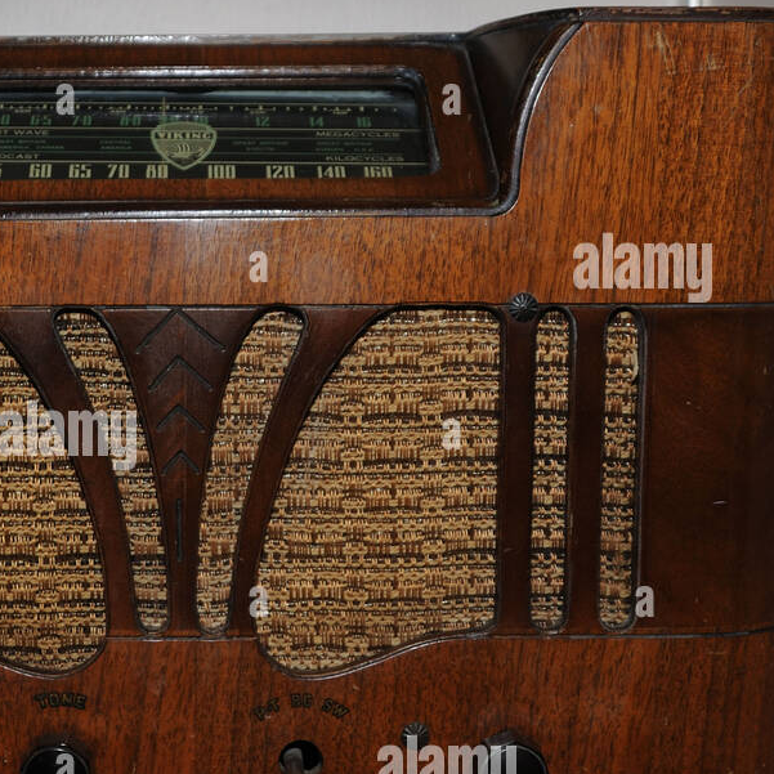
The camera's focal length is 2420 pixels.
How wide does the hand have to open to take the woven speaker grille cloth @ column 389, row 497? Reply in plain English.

About 7.9 cm, judging by the image.

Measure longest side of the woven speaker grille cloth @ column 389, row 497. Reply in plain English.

I make the woven speaker grille cloth @ column 389, row 497 about 13.8 cm.

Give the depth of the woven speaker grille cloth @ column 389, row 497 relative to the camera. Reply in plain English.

It's about 87.0 cm away.

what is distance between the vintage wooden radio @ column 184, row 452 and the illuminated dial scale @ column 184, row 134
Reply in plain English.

Close to 12.7 cm.

